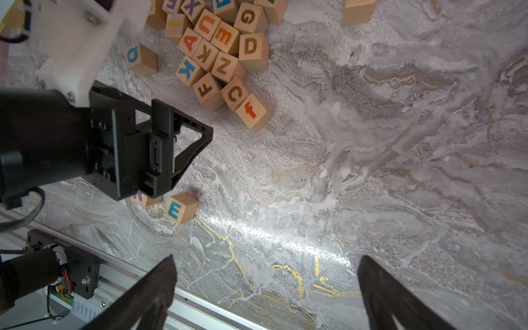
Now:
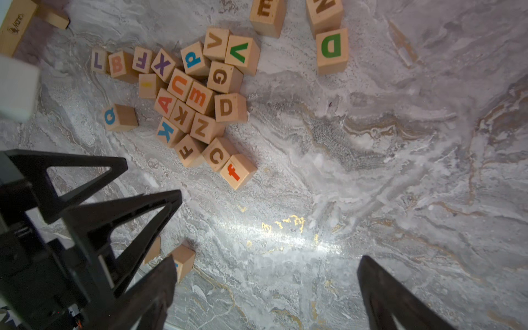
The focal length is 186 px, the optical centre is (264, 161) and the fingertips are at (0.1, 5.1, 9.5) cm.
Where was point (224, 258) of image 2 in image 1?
[227, 208]
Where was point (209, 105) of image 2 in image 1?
[234, 44]
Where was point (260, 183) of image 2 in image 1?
[274, 131]
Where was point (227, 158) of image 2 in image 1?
[246, 95]
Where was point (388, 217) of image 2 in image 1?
[402, 168]
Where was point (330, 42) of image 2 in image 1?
out of view
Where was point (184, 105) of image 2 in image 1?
[208, 43]
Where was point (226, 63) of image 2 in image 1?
[256, 4]
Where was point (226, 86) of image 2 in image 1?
[252, 26]
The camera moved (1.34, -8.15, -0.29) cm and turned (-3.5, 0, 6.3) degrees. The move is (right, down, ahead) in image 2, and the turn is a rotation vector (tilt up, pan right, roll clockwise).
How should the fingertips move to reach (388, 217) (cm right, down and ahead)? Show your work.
Match in image 1: (402, 168)
Lens distortion: small
With the camera's turn undone = (402, 168) rotated by (3.5, 0, -6.3) degrees = (402, 141)
Parallax in y = 141 - 217 = -76 px
Pixels from centre = 141 - 161 = -20 px
Depth = (focal length * move down - pixels from centre * move ahead) / parallax = (186 * (-8.15) - (-20) * (-0.29)) / (-76) = (-1515.9 - 5.8) / (-76) = -1521.7 / (-76) = 20.0 cm
Right of the camera ~ 13.4 cm
Down from the camera ~ 5.7 cm
Offset = (right, down, depth) - fingertips = (13.4, 5.7, 20.0) - (0.1, 5.1, 9.5) = (13.3, 0.6, 10.5) cm
If I closed now, would that point be between the fingertips? no
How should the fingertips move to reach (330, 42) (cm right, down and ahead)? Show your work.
Match in image 1: out of view, so can't triangulate
Estimated depth ~ 18.3 cm
Right of the camera ~ 6.6 cm
Down from the camera ~ -11.0 cm
Offset = (right, down, depth) - fingertips = (6.6, -11.0, 18.3) - (0.1, 5.1, 9.5) = (6.5, -16.1, 8.8) cm
If I closed now, would that point be between the fingertips? no
